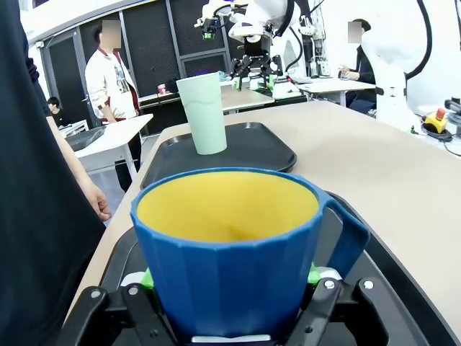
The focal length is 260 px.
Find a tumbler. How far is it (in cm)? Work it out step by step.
Pixel: (202, 113)
Edges: (197, 75), (213, 153)
Size in the image = sqrt((213 - 197)^2 + (153 - 75)^2) = 80 px
True size: about 16.0 cm
Distance from the camera = focal length * true size / size in the image = 260 * 16.0 / 80 = 52.0 cm
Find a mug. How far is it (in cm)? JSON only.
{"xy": [230, 252], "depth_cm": 6.9}
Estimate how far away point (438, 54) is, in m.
1.834
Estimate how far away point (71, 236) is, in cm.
35.4
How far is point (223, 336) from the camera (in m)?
0.084
